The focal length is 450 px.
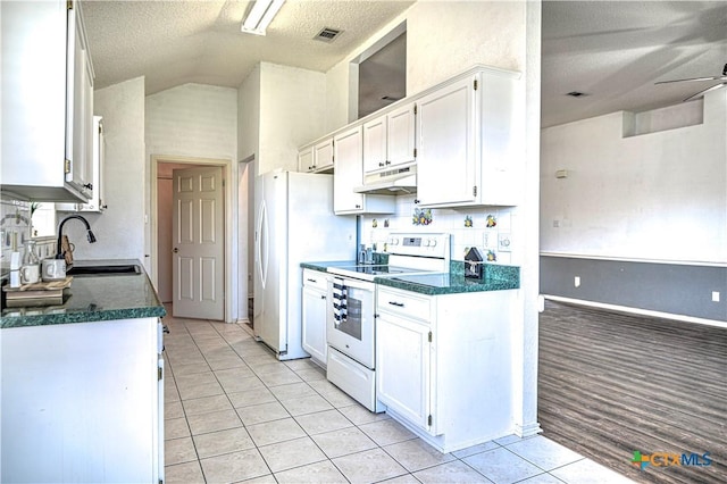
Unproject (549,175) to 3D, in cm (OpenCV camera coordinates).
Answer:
(322, -115, 788)

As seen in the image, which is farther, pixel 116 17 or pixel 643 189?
pixel 643 189

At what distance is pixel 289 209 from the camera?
4.25 meters

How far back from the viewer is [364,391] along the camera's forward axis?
309 cm

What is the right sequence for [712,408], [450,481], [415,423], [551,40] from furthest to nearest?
[551,40] > [712,408] > [415,423] > [450,481]

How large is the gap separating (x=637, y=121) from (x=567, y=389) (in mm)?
5089

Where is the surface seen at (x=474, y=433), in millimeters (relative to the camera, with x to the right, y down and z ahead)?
(625, 1080, 2564)

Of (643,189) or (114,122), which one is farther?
(643,189)

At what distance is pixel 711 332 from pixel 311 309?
4.81m

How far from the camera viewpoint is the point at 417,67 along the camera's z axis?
12.2 feet

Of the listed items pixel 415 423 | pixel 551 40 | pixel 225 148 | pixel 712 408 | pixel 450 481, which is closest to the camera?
pixel 450 481

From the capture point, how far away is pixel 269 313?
452 centimetres

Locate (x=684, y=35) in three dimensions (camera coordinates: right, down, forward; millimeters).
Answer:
(2945, -1892, 4172)

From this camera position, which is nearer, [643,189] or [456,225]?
[456,225]

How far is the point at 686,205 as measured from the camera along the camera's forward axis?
5891mm

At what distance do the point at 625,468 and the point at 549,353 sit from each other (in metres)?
2.20

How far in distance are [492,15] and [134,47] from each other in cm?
277

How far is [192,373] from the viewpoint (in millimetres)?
3818

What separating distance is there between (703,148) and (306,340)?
5460 mm

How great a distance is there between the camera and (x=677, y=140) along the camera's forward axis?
19.6 feet

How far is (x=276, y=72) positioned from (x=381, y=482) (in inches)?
173

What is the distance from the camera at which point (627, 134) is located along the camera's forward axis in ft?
22.0

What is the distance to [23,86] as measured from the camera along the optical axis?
5.18ft
